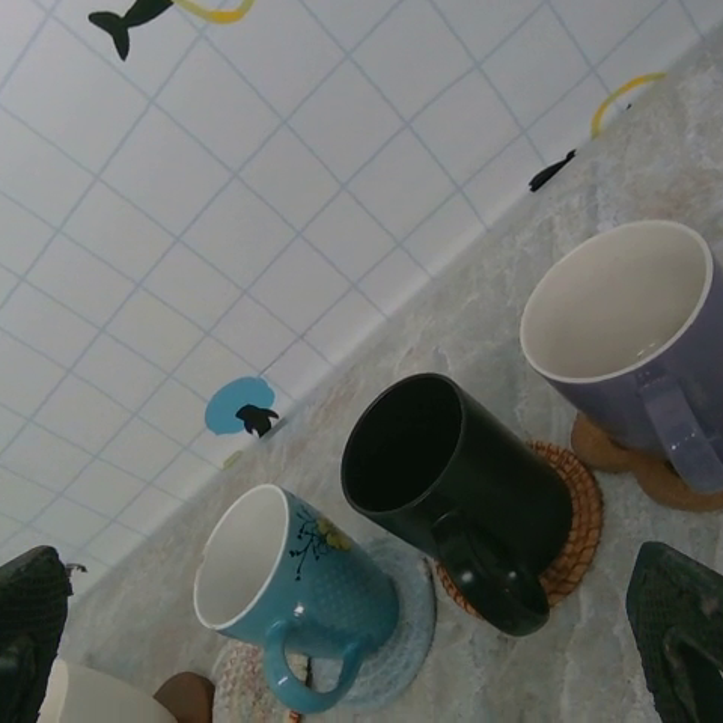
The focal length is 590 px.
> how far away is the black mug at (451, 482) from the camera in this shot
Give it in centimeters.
about 26.0 cm
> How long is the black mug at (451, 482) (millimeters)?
about 122 mm
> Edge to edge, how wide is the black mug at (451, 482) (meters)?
about 0.073 m
